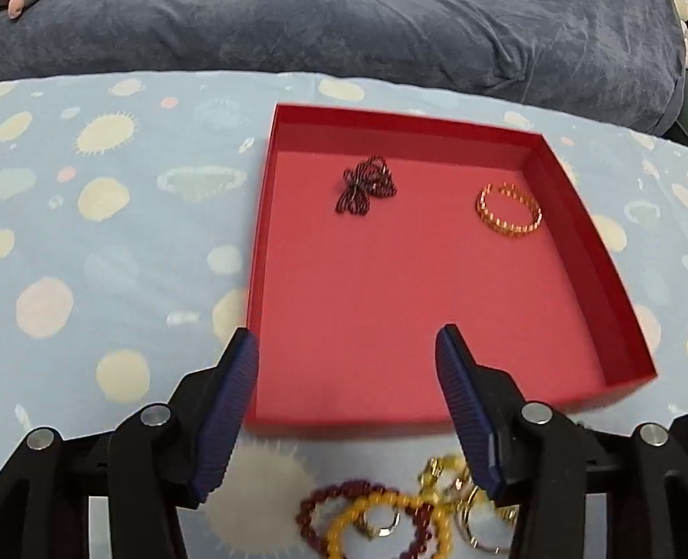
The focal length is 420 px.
[INFO] the surface at (659, 398)–the red tray @ (592, 259) distance: 0.128 metres
[INFO] depth of the surface at (77, 183): 0.292 metres
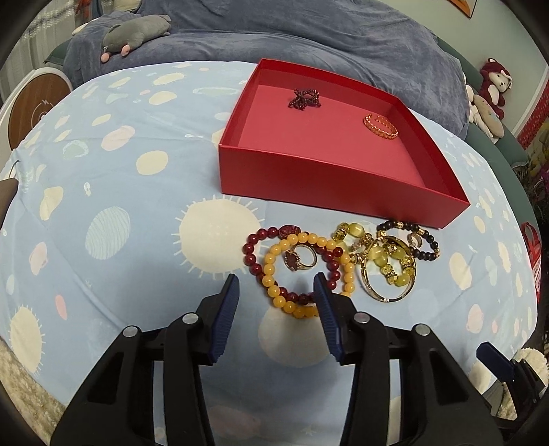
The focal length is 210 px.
[INFO] the dark red beaded bow @ (305, 97)–the red stone @ (299, 258) distance: 0.240 metres
[INFO] depth of the surface at (327, 174): 0.138 metres
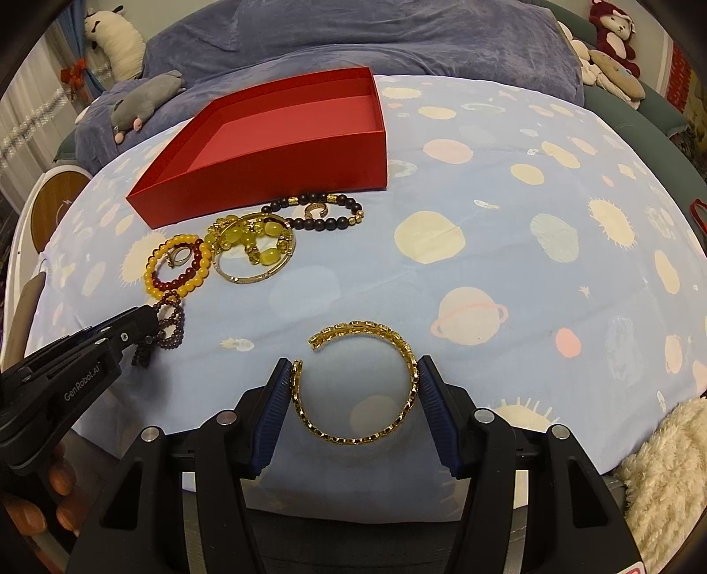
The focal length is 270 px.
[INFO] the surface at (247, 325)–the surface at (340, 455) distance: 0.090 metres
[INFO] depth of the surface at (247, 325): 0.154 metres
